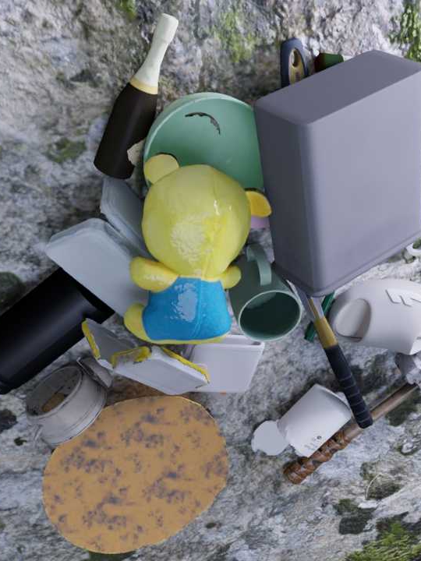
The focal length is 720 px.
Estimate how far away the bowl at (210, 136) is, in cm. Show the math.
Edges: (144, 147), (258, 147)
Physical size ≈ 13.1 cm
Apparent size = 258 - 144 = 114 px
Depth = focal length × physical size / apparent size = 720 × 13.1 / 114 = 82.7 cm
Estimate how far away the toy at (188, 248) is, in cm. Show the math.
Edges: (211, 166), (183, 344)
Physical size ≈ 20.0 cm
Apparent size = √((211 - 183)² + (344 - 166)²) = 180 px
Depth = focal length × physical size / apparent size = 720 × 20.0 / 180 = 80.0 cm
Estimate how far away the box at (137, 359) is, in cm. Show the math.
Edges: (82, 330), (207, 382)
Physical size ≈ 17.1 cm
Apparent size = √((207 - 82)² + (382 - 330)²) = 135 px
Depth = focal length × physical size / apparent size = 720 × 17.1 / 135 = 91.2 cm
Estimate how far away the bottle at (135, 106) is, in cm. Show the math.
Edges: (172, 15), (107, 176)
Physical size ≈ 19.0 cm
Apparent size = √((172 - 107)² + (176 - 15)²) = 174 px
Depth = focal length × physical size / apparent size = 720 × 19.0 / 174 = 78.6 cm
